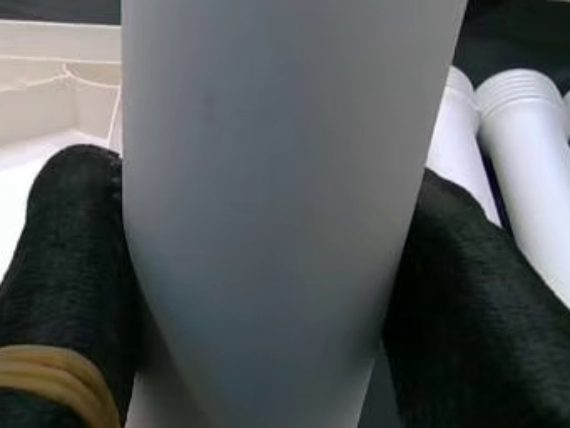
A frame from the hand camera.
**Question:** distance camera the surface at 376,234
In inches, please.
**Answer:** around 2.8 inches

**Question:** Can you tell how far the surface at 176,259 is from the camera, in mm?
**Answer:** around 68 millimetres

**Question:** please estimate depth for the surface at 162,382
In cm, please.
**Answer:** around 7.8 centimetres

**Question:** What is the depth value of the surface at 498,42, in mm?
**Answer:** around 464 millimetres

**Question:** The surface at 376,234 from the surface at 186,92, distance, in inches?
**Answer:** around 1.0 inches

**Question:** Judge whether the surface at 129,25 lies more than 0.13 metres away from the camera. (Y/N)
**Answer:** N

